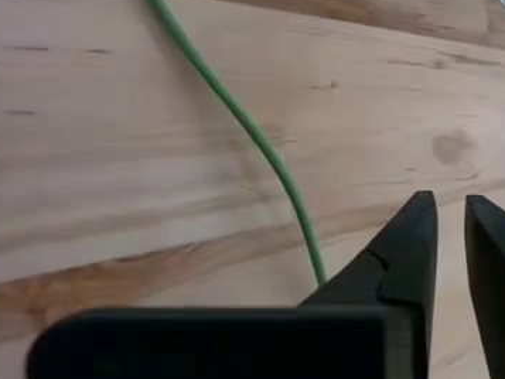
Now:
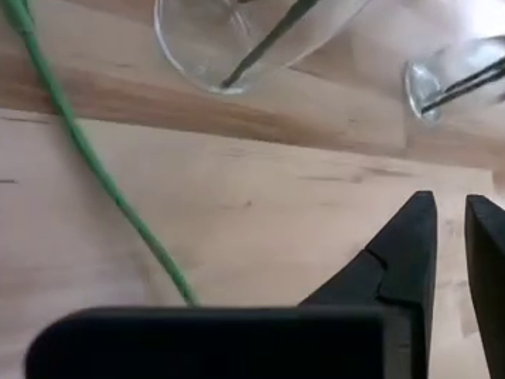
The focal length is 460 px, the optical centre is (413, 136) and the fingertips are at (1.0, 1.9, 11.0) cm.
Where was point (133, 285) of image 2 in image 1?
[229, 160]
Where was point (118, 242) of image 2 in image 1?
[210, 117]
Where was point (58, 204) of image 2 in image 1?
[150, 76]
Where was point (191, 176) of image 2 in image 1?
[274, 54]
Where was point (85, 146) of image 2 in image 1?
[168, 17]
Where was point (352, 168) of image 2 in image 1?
[434, 54]
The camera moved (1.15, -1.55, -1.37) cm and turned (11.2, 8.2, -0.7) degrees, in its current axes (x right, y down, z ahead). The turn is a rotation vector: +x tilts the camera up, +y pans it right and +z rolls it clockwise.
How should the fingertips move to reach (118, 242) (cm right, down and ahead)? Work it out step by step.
Same point in image 1: (210, 117)
Lens distortion: small
Corrected for the turn = (210, 117) rotated by (-11.2, -8.2, 0.7) degrees = (122, 207)
Shift in y = 207 - 242 = -35 px
Pixels from centre = 207 - 136 = 71 px
Depth = (focal length · move down - pixels from centre · move ahead) / shift = (460 · (-1.55) - 71 · (-1.37)) / (-35) = (-713 - (-97.27)) / (-35) = -615.73 / (-35) = 17.6 cm
Right of the camera = (x - centre x) · depth / focal length = (118 - 413) · 17.6 / 460 = -11.3 cm
Down from the camera = (y - centre y) · depth / focal length = (242 - 136) · 17.6 / 460 = 4.1 cm
Offset = (right, down, depth) - fingertips = (-11.3, 4.1, 17.6) - (1.0, 1.9, 11.0) = (-12.3, 2.2, 6.6) cm
If I closed now, would that point be between the fingertips? no
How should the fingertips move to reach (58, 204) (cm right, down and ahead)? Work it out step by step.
Same point in image 1: (150, 76)
Lens distortion: small
Corrected for the turn = (150, 76) rotated by (-11.2, -8.2, 0.7) degrees = (57, 161)
Shift in y = 161 - 204 = -43 px
Pixels from centre = 161 - 136 = 25 px
Depth = (focal length · move down - pixels from centre · move ahead) / shift = (460 · (-1.55) - 25 · (-1.37)) / (-43) = (-713 - (-34.25)) / (-43) = -678.75 / (-43) = 15.8 cm
Right of the camera ≈ -12.4 cm
Down from the camera ≈ 2.4 cm
Offset = (right, down, depth) - fingertips = (-12.4, 2.4, 15.8) - (1.0, 1.9, 11.0) = (-13.4, 0.5, 4.8) cm
If I closed now, would that point be between the fingertips? no
